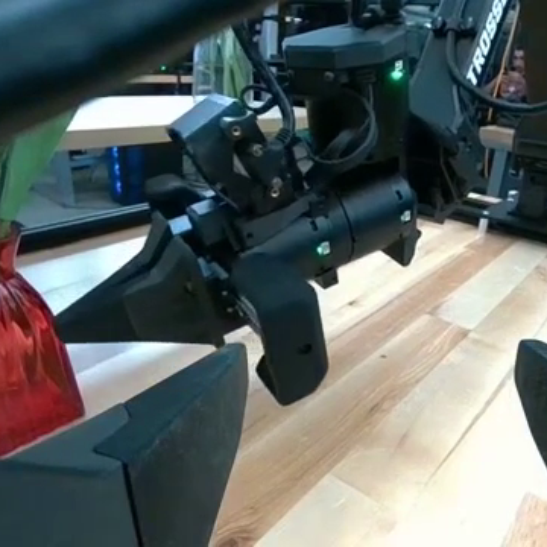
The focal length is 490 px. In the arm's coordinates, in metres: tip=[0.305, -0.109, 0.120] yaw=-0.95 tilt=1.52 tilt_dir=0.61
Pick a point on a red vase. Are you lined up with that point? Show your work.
Red vase: at (12, 397)
Spot straight below the gripper: below the image
Error right in the image ~ -0.162 m
Error up in the image ~ 0.110 m
Image right, in the arm's axes = (cos(yaw), sin(yaw)) = (cos(-0.95), sin(-0.95)) = (0.582, -0.813)
Image up, in the arm's axes = (-sin(yaw), cos(yaw)) = (0.813, 0.582)
Move = error right * image right + error up * image up = -0.162 * (0.582, -0.813) + 0.110 * (0.813, 0.582) = (-0.005, 0.196) m
Target = tip + move = (0.305, -0.109) + (-0.005, 0.196) = (0.300, 0.087) m
Length of the move = sqrt((-0.005)**2 + 0.196**2) = 0.196 m
Lined up (within 0.02 m)? 0.196 >= 0.02, so no
